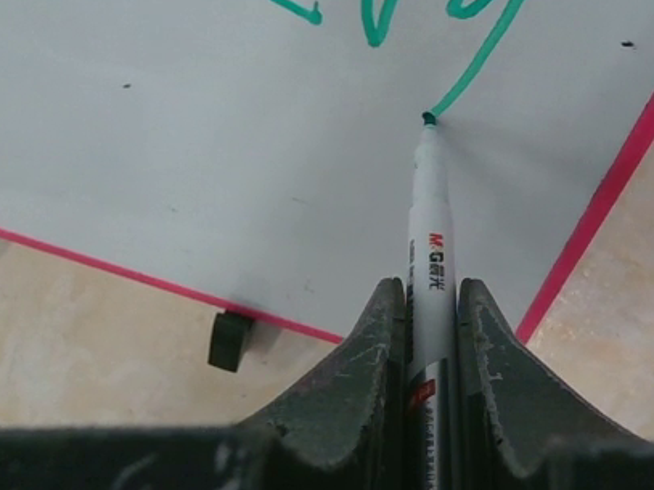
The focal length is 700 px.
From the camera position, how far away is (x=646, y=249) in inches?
11.64

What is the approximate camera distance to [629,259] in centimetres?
29.8

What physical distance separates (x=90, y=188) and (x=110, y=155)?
26 mm

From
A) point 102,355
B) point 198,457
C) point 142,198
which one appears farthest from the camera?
point 102,355

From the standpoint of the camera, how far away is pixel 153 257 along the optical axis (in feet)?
0.948

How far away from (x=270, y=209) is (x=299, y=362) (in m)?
0.110

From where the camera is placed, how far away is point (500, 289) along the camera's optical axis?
0.727 ft

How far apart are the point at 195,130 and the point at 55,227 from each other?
0.106 metres

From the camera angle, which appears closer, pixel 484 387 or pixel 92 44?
pixel 484 387

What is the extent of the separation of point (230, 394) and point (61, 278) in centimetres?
9.2

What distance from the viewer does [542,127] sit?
6.56 inches

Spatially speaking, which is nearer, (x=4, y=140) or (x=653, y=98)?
(x=653, y=98)

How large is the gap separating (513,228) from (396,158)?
1.59 inches

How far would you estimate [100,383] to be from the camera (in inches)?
13.47

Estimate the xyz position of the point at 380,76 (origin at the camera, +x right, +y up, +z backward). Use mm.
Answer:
(14, 43, -174)

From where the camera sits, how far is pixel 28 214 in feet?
0.972

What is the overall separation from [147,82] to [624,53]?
0.133m

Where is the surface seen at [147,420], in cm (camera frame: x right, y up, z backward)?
(-7.9, -7.9, -34.0)

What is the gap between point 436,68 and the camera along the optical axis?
16.5 centimetres

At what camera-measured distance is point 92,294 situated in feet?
1.114

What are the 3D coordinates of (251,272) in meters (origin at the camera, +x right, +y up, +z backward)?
(-0.027, -0.010, -0.272)

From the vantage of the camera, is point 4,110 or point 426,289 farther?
point 4,110

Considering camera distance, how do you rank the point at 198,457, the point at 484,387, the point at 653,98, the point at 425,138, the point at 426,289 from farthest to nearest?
the point at 425,138 > the point at 653,98 > the point at 426,289 > the point at 484,387 > the point at 198,457
